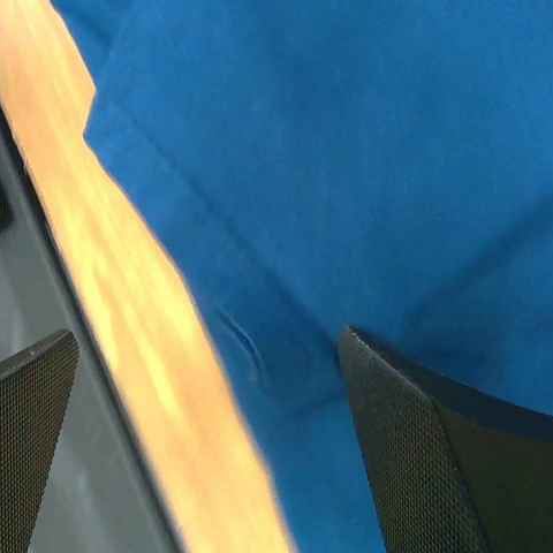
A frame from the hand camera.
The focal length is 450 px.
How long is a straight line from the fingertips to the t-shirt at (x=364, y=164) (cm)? 7.6 centimetres
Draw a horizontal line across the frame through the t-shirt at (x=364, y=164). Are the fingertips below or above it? below
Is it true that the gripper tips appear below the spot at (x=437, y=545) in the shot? no
